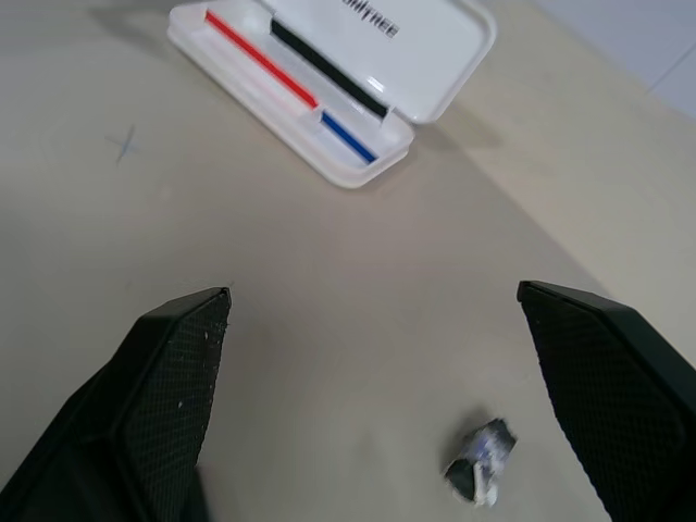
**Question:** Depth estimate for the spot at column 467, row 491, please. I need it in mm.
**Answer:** Approx. 180 millimeters

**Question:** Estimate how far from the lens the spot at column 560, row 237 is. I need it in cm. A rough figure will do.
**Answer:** Approx. 32 centimeters

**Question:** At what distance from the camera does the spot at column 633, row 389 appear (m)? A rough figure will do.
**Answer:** Approx. 0.06 meters

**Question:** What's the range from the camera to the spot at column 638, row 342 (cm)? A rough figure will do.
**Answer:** Approx. 7 centimeters

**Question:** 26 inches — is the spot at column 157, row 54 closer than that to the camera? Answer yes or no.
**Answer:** Yes

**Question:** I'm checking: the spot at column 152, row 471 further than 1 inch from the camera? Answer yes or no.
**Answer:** Yes

